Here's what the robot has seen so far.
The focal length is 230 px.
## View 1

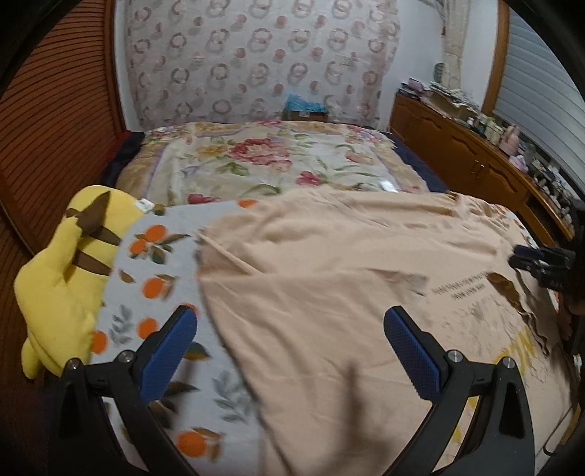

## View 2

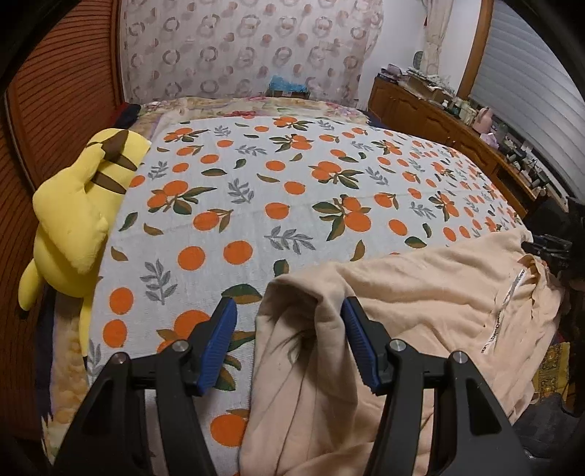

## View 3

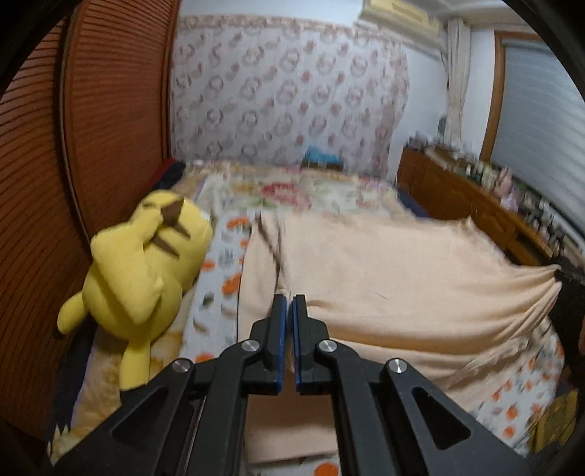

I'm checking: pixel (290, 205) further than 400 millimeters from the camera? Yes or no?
yes
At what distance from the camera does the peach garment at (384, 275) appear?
I'd estimate 274 millimeters.
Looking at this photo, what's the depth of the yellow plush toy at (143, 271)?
338 millimeters.
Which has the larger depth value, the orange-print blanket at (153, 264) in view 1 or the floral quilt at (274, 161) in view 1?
I think the floral quilt.
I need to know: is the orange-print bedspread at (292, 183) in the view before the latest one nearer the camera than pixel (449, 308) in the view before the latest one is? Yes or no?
no
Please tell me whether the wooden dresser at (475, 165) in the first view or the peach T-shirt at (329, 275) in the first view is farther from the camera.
The wooden dresser is the more distant one.
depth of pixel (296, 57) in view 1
Roughly 1325 millimeters from the viewpoint.
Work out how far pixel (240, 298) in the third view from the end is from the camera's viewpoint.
Pixel (240, 298) in the third view from the end sits about 153 millimeters away.
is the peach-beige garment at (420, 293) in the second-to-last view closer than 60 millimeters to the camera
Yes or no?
no
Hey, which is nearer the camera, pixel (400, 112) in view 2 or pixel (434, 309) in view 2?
Closer: pixel (434, 309) in view 2
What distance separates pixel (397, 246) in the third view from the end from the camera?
Somewhere near 201 millimeters.
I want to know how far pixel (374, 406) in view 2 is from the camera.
Depth: 87 millimeters.
